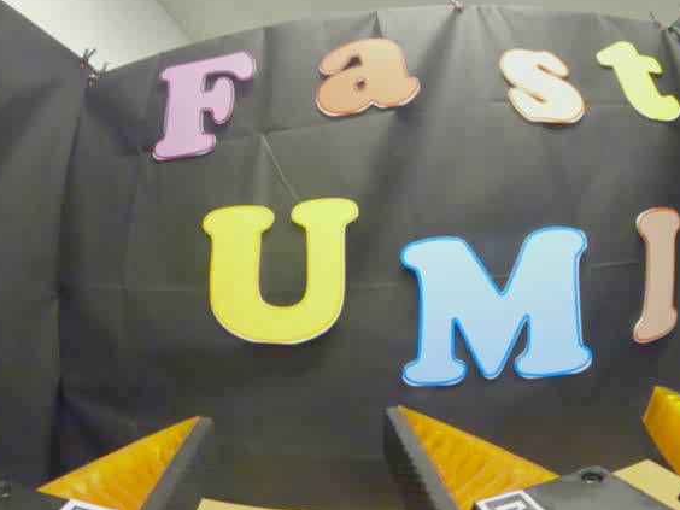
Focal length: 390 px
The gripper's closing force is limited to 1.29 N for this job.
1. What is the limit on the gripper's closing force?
1.29 N
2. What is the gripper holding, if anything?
Nothing
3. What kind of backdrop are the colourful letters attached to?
A black cloth-like backdrop
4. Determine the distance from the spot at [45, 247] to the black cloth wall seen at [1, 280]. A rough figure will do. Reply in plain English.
That's roughly 22 cm.
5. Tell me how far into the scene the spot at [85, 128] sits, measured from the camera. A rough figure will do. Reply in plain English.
I'd estimate 106 cm.
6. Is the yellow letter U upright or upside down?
The yellow U is upright.
